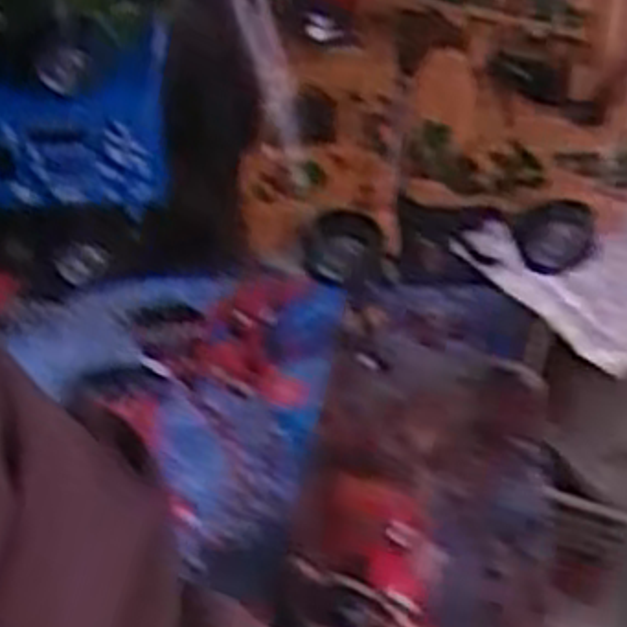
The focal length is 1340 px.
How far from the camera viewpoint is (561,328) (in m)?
0.556

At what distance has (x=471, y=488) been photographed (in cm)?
56.4

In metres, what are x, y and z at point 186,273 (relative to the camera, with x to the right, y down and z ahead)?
(-0.047, -0.015, 0.496)

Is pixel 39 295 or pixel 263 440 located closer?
pixel 39 295

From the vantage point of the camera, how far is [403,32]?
1.409 feet

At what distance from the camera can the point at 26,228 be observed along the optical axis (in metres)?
0.459

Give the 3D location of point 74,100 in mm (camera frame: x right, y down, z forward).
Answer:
(-76, -68, 426)

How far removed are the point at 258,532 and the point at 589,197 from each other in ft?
0.821

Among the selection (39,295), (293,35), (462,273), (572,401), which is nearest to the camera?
(293,35)

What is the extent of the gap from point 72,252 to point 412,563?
0.229 m

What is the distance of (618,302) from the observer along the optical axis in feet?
1.810

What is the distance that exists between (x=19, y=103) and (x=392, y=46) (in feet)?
0.397

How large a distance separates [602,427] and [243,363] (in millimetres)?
228

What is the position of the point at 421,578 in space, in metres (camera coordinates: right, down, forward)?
(0.049, 0.120, 0.609)

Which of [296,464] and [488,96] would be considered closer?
[488,96]

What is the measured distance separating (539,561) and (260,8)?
283 mm

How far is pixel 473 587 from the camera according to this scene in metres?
0.604

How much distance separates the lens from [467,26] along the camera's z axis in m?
0.428

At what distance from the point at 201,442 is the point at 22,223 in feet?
0.509

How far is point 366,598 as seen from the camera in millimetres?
584

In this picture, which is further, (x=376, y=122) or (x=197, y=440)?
(x=197, y=440)

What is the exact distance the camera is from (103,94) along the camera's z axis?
16.75 inches

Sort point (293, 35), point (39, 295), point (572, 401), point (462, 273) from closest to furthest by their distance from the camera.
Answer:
point (293, 35) < point (39, 295) < point (462, 273) < point (572, 401)
